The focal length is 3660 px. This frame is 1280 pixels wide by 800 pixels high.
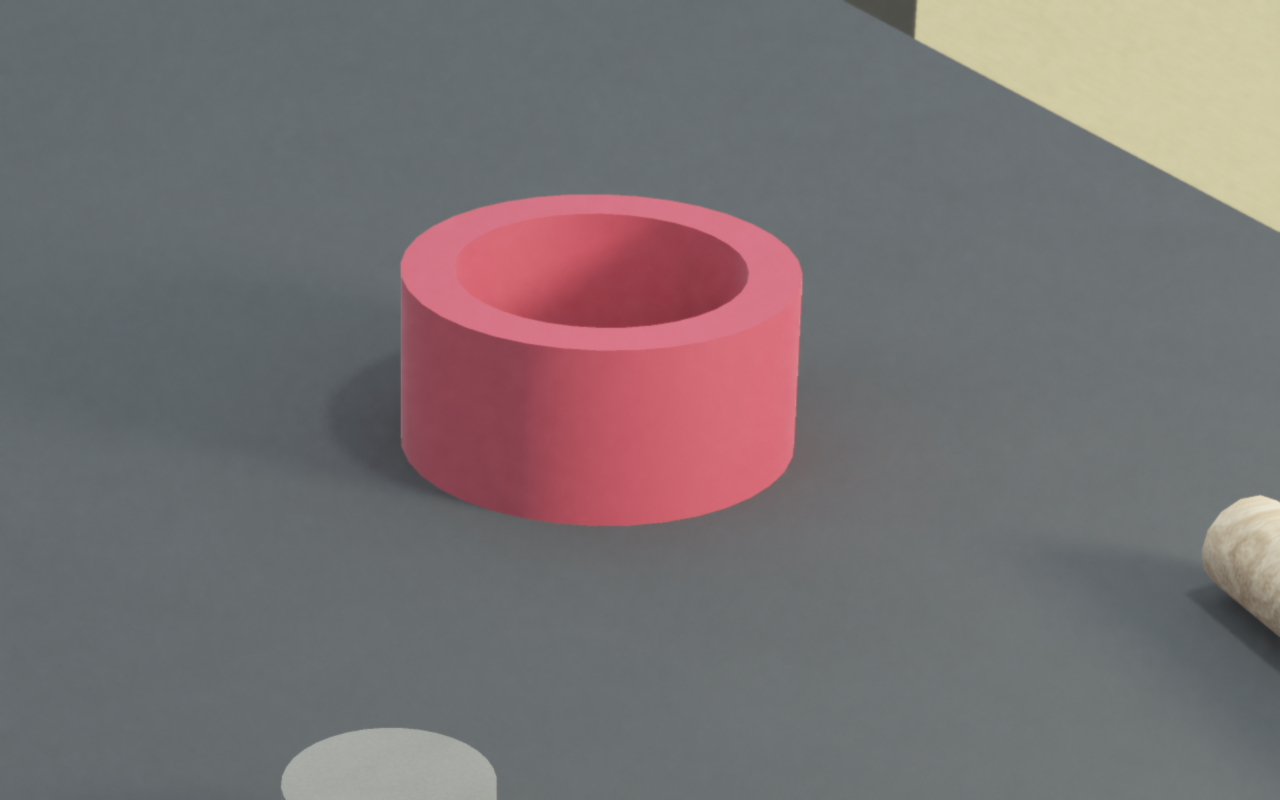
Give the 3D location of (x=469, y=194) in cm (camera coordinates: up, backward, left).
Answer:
(6.3, -111.7, 5.2)

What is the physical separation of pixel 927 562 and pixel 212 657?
0.18 metres

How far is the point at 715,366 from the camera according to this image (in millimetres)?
907

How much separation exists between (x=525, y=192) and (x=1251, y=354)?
23.3 centimetres

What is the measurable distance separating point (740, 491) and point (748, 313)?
4.6 cm

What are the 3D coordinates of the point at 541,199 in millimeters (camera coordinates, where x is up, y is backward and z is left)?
(54, -985, 26)

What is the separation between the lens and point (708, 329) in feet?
2.98

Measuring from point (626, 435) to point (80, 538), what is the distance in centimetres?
13.7

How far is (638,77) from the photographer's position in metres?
1.22

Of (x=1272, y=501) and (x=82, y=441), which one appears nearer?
(x=1272, y=501)

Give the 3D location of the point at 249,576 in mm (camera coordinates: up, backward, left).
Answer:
(-43, -886, 94)

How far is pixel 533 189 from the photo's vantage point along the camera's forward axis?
112.2 cm

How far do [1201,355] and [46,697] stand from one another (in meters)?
0.36

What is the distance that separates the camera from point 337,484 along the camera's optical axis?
0.93 m

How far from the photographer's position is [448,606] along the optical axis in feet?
2.87

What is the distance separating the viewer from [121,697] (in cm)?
83.1

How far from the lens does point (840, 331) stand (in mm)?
1030

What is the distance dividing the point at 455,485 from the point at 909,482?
0.12 meters

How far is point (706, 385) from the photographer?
0.91 metres

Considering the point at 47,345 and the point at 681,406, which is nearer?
the point at 681,406
